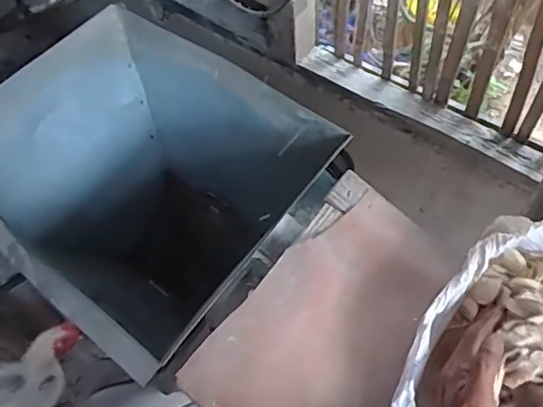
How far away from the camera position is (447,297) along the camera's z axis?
56.5cm

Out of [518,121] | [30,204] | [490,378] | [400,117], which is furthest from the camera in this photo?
[400,117]

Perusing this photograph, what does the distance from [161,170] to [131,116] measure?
70mm

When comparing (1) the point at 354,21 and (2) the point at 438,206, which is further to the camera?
(2) the point at 438,206

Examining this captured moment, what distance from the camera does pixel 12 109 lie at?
0.499 meters

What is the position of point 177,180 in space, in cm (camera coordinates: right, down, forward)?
(-10.6, -2.7, 63.6)

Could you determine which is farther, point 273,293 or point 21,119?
point 273,293

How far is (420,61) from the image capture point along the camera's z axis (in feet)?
4.130

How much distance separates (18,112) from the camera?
19.85 inches

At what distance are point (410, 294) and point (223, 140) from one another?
265 millimetres

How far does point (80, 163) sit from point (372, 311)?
339 millimetres

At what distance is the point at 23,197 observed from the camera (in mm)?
540

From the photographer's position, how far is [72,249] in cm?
59.4

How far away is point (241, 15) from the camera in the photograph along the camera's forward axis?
1550 mm

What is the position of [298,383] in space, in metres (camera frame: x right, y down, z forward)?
(0.025, 0.172, 0.558)

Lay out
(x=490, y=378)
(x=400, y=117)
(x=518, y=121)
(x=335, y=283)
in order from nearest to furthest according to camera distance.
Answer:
(x=490, y=378) → (x=335, y=283) → (x=518, y=121) → (x=400, y=117)

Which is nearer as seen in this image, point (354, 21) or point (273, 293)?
point (273, 293)

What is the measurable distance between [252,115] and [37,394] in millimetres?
849

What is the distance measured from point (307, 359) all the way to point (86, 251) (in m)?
0.255

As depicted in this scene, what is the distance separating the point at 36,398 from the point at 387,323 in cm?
78.2

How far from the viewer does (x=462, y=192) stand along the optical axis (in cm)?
135.8

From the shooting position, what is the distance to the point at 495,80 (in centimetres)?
186.3

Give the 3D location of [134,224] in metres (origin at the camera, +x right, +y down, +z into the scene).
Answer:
(-0.151, 0.023, 0.627)
